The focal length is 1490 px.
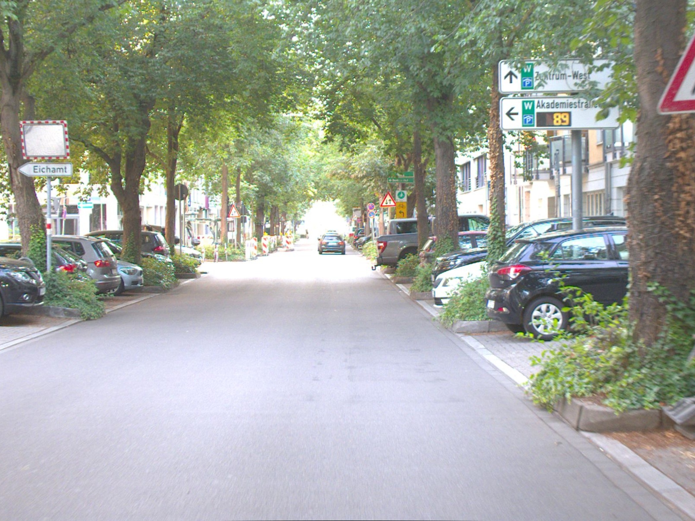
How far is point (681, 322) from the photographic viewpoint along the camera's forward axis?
1137cm

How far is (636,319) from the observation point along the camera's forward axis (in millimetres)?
13397

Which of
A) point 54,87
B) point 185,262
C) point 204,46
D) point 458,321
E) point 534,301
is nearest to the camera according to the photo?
point 534,301

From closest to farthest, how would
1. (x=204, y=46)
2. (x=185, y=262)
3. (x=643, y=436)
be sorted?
(x=643, y=436), (x=204, y=46), (x=185, y=262)

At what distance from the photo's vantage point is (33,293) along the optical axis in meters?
25.9

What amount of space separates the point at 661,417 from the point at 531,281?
961cm

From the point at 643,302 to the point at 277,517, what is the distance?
15.2 ft

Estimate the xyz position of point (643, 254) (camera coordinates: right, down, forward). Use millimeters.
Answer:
(2304, -45, 11579)

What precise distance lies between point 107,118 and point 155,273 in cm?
446

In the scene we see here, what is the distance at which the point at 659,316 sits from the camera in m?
11.5

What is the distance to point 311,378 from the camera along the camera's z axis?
15457mm

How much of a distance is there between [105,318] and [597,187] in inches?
1066

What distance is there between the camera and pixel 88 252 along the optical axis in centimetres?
3384

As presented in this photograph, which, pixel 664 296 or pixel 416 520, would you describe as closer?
pixel 416 520

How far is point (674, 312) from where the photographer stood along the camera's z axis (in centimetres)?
1139

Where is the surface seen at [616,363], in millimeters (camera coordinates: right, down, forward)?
(2137, 816, 11844)

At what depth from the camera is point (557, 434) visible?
1122 cm

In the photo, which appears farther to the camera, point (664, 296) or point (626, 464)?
point (664, 296)

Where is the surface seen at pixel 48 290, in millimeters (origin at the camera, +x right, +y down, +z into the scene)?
(-5244, 518, 26105)

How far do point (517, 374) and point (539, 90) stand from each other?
24.0 ft

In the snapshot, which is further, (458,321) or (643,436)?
(458,321)

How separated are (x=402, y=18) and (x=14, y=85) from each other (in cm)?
1321

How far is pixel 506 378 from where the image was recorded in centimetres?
1571
